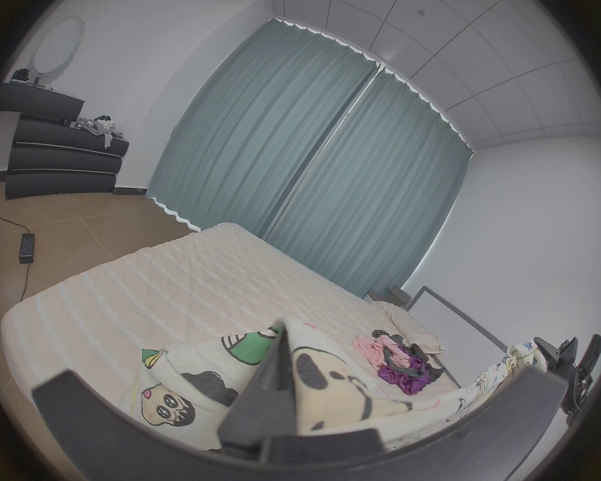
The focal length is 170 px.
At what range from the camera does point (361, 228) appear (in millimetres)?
1702

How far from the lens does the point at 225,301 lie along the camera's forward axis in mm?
517

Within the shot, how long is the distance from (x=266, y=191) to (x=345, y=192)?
793 millimetres

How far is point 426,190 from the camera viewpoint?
1623 millimetres

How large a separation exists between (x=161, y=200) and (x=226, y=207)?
0.91 metres

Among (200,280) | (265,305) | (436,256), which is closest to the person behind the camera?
(200,280)

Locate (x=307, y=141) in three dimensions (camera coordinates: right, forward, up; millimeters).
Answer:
(67, 1502, 986)

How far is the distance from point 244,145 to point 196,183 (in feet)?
2.18

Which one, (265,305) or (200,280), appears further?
(265,305)

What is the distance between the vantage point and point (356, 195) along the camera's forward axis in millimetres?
1627

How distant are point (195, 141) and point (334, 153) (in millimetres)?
1514

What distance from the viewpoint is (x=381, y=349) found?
27.85 inches

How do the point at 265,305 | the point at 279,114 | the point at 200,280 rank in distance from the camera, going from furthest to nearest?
the point at 279,114 > the point at 265,305 > the point at 200,280

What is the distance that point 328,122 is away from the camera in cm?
146.1

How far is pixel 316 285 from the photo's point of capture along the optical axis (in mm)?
1158

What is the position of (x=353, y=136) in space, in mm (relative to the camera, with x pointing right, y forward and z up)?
(552, 1493, 1068)

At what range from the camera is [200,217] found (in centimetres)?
165.3

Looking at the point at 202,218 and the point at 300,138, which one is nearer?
the point at 300,138

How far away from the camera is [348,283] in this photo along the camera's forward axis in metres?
1.83

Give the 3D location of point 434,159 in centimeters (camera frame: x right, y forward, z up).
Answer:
(162.8, 154.2, 97.4)

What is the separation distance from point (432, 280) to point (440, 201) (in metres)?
0.97

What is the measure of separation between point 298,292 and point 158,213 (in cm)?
178.5
